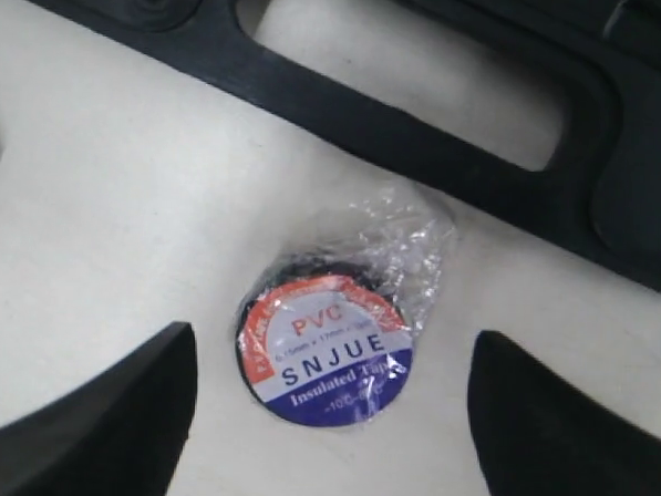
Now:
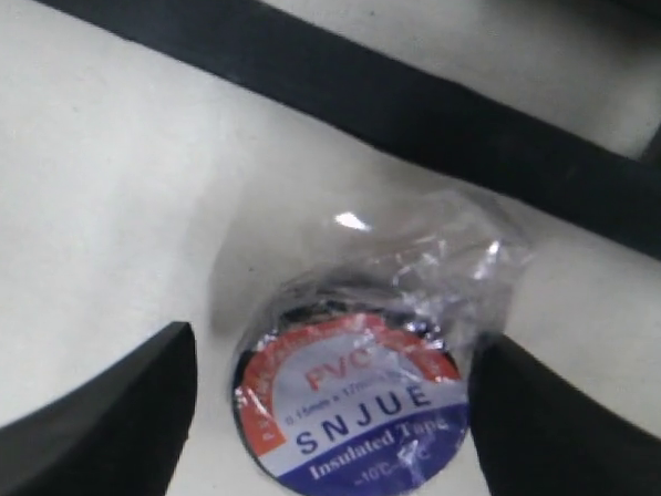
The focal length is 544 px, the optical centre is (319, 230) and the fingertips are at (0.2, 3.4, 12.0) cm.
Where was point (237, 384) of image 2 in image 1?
[241, 328]
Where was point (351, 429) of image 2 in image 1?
[324, 367]
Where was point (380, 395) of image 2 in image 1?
[347, 342]
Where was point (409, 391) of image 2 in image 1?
[369, 339]
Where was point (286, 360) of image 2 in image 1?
[279, 309]
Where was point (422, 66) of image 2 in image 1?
[380, 98]
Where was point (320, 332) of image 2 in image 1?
[306, 288]
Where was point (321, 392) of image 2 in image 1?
[303, 337]
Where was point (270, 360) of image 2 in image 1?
[267, 308]
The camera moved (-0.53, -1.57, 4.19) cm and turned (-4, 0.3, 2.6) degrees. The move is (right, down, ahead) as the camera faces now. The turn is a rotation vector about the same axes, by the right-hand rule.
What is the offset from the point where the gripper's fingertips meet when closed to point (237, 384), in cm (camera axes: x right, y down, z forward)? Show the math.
Match in image 1: (241, 328)
Lens distortion: small
With the camera's turn undone = (241, 328) rotated by (4, -0.3, -2.6) degrees = (243, 293)
Shift in y = 293 - 384 = -91 px
Pixels from centre = 293 - 230 = 63 px
Depth = (focal length * move down - pixels from centre * move ahead) / shift = (544 * (-1.57) - 63 * 4.19) / (-91) = (-854.08 - 263.97) / (-91) = -1118.05 / (-91) = 12.3 cm
Right of the camera = (x - centre x) * depth / focal length = (237 - 319) * 12.3 / 544 = -1.9 cm
Down from the camera = (y - centre y) * depth / focal length = (384 - 230) * 12.3 / 544 = 3.5 cm
From the fingertips = (right, down, depth) - fingertips = (-1.9, 3.5, 12.3) - (0.2, 3.4, 12.0) = (-2.1, 0.1, 0.3) cm
Between the fingers? yes
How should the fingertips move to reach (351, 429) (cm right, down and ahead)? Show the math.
Match in image 1: (324, 367)
Lens distortion: small
With the camera's turn undone = (324, 367) rotated by (4, -0.3, -2.6) degrees = (326, 327)
Shift in y = 327 - 429 = -102 px
Pixels from centre = 327 - 230 = 97 px
Depth = (focal length * move down - pixels from centre * move ahead) / shift = (544 * (-1.57) - 97 * 4.19) / (-102) = (-854.08 - 406.43) / (-102) = -1260.51 / (-102) = 12.4 cm
Right of the camera = (x - centre x) * depth / focal length = (351 - 319) * 12.4 / 544 = 0.7 cm
Down from the camera = (y - centre y) * depth / focal length = (429 - 230) * 12.4 / 544 = 4.5 cm
From the fingertips = (right, down, depth) - fingertips = (0.7, 4.5, 12.4) - (0.2, 3.4, 12.0) = (0.5, 1.1, 0.4) cm
Between the fingers? maybe
